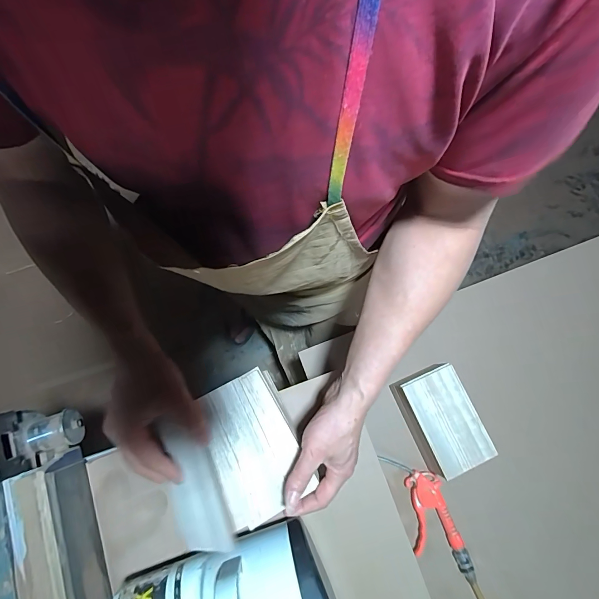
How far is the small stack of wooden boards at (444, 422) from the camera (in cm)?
60.8
